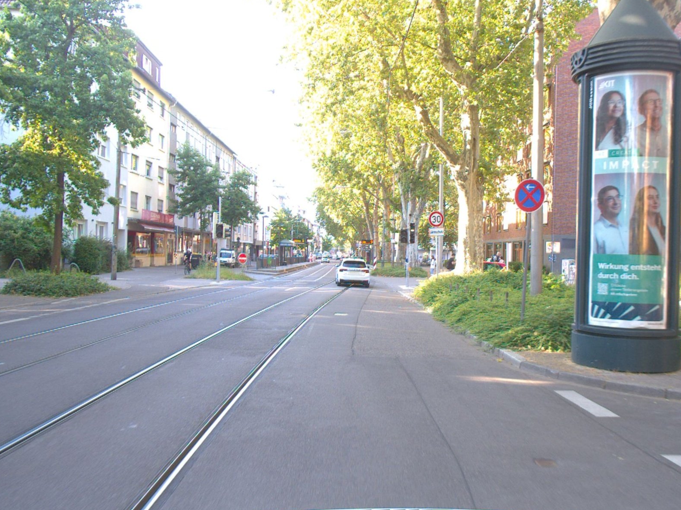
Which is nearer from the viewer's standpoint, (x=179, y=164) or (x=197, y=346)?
(x=197, y=346)

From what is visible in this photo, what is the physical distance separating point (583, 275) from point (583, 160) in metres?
1.58

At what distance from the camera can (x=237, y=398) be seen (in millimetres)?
7668

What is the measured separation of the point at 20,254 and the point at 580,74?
31866mm

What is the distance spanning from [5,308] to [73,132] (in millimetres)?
7777

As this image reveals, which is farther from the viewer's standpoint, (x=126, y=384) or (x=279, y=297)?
(x=279, y=297)

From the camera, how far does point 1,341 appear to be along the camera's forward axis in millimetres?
12005

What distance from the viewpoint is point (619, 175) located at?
9527mm

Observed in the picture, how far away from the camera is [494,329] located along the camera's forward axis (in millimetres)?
13114

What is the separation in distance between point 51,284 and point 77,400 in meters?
19.3

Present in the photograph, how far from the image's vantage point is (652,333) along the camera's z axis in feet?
30.5

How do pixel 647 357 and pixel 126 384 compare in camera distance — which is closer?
pixel 126 384

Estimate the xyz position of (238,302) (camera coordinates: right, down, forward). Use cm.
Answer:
(-319, 143, 2210)

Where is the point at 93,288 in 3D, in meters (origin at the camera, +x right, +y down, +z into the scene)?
(-9.25, 1.20, 26.48)

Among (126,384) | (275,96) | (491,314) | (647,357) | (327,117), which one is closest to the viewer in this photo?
(126,384)

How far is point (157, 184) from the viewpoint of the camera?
6209cm

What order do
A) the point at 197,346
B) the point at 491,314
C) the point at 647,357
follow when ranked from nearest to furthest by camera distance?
the point at 647,357 → the point at 197,346 → the point at 491,314

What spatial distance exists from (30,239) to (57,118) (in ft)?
43.1

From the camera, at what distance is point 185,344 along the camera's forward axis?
39.2 feet

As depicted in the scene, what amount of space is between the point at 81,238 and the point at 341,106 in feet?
67.5

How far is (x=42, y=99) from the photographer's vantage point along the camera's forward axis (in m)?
25.2

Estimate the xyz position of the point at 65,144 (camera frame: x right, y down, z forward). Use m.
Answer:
(-10.44, -4.00, 26.90)

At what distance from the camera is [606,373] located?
9219mm
